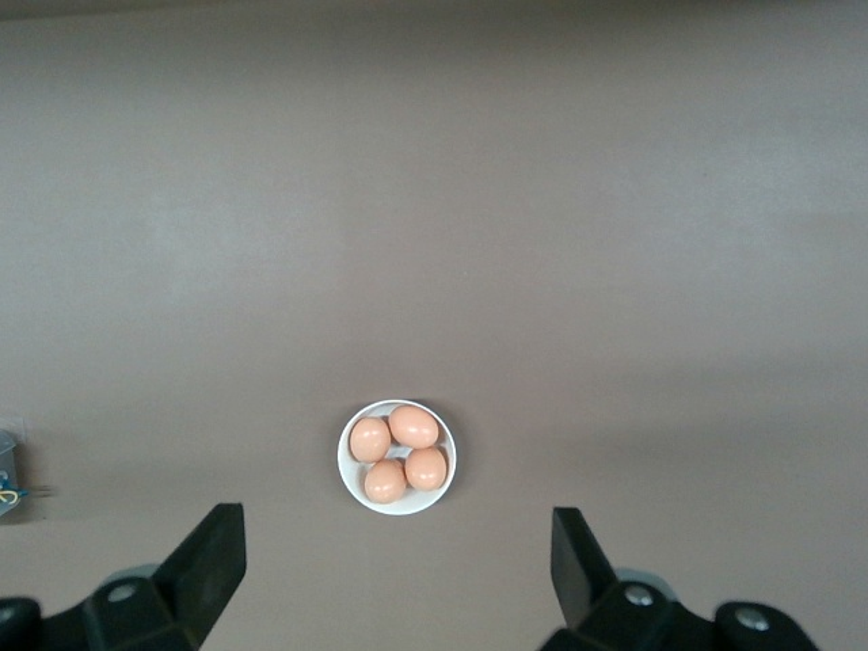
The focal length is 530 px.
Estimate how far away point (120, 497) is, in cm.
58.5
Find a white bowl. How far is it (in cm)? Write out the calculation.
Location: (414, 501)
Edges: (338, 457), (456, 457)
Size in the image = 456 - 338 = 118 px
Actual size ≈ 12.1 cm
Depth = focal length · actual size / size in the image = 530 · 12.1 / 118 = 54.3 cm
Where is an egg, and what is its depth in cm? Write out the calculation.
Location: (414, 427)
Edges: (389, 427), (437, 427)
Size in the image = 437 - 389 = 48 px
Actual size ≈ 4.8 cm
Depth = focal length · actual size / size in the image = 530 · 4.8 / 48 = 53.0 cm
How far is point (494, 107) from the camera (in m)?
0.533
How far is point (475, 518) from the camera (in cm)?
57.5
